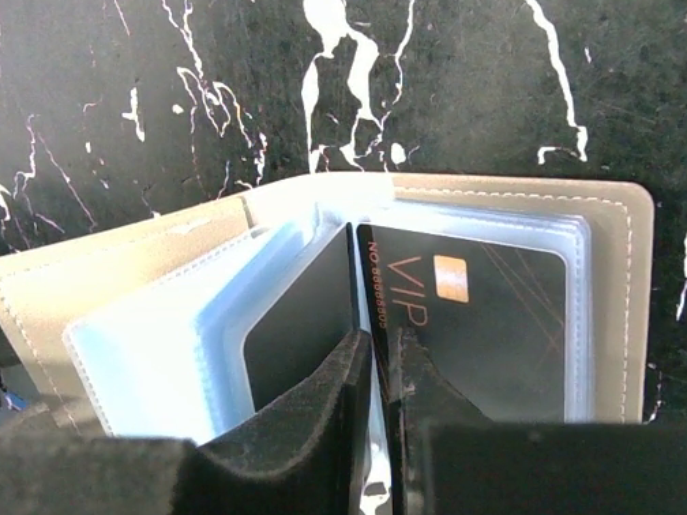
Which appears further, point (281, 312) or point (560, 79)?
point (281, 312)

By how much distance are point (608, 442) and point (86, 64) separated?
19.6cm

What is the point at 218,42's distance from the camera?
156 millimetres

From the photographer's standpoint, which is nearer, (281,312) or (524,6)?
(524,6)

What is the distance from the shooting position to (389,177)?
0.471ft

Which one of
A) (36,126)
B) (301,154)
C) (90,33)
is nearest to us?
(301,154)

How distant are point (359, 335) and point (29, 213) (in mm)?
175

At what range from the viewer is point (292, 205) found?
15.1cm

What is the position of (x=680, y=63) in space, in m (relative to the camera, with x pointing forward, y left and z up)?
(0.098, -0.059, 0.034)

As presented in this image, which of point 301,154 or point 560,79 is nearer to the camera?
point 560,79

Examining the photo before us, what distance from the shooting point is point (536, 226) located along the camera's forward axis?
0.121 meters

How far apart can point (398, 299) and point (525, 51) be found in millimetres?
67

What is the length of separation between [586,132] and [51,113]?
17.9cm

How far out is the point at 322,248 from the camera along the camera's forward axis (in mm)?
145

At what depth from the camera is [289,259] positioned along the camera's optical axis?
0.143 m

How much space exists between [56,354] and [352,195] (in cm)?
7.7

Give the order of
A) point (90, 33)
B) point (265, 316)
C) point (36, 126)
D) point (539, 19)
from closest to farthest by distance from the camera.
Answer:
point (539, 19) → point (265, 316) → point (90, 33) → point (36, 126)

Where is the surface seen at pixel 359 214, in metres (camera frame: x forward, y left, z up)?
(0.146, -0.004, 0.010)

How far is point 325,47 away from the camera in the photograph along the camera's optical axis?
5.46 inches

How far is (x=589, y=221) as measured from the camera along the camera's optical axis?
0.384 feet

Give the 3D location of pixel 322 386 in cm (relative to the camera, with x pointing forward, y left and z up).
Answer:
(10.3, 0.3, -2.2)

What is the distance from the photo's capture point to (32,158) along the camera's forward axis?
9.16 inches

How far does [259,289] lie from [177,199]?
73 millimetres
